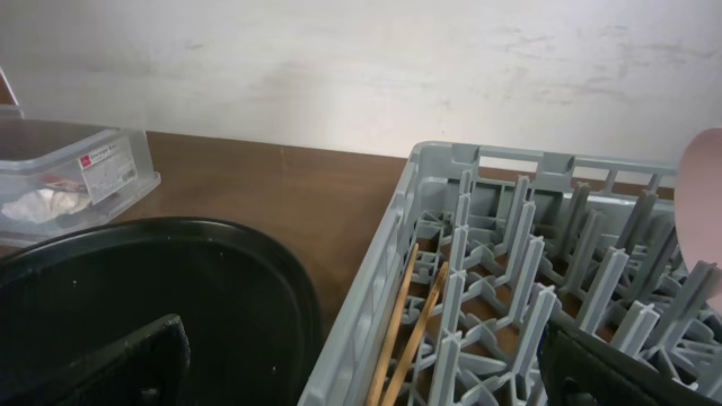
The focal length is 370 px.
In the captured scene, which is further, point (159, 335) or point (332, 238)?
point (332, 238)

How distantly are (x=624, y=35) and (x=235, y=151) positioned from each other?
0.622 m

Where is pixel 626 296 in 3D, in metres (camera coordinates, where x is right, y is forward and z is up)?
(0.240, 0.323, -0.084)

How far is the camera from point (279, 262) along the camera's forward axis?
14.45 inches

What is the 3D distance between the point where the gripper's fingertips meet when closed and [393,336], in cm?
19.5

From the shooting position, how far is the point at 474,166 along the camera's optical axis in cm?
41.3

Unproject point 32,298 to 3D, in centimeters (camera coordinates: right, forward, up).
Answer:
(-30.6, 34.1, -9.1)

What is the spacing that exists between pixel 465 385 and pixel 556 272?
0.178m

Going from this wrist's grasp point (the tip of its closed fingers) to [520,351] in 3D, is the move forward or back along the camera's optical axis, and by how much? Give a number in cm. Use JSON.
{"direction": "forward", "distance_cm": 15.3}

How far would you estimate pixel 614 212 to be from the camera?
1.262 feet

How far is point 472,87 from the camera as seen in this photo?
55.9cm

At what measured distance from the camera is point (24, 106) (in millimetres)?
847

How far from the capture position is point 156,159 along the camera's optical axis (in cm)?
64.2

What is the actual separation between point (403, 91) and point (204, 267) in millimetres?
400

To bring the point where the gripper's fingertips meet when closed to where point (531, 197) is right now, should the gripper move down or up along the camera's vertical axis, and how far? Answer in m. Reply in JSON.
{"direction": "up", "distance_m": 0.039}

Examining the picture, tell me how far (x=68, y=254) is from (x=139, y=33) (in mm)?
476

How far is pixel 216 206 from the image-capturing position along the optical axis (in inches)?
19.61

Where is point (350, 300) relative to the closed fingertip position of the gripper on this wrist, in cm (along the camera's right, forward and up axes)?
(-0.4, 10.5, -1.9)

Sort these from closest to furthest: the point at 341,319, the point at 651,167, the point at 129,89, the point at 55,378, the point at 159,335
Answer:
the point at 55,378 < the point at 159,335 < the point at 341,319 < the point at 651,167 < the point at 129,89

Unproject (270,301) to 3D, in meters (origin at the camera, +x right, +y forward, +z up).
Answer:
(-0.081, 0.337, -0.092)

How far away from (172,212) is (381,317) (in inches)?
13.92

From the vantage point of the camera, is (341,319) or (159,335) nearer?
(159,335)

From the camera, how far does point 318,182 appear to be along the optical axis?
22.03 inches

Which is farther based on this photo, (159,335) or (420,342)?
(420,342)

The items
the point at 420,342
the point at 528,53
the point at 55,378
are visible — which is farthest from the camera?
the point at 528,53

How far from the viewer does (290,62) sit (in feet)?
2.036

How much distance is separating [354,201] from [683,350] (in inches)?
14.22
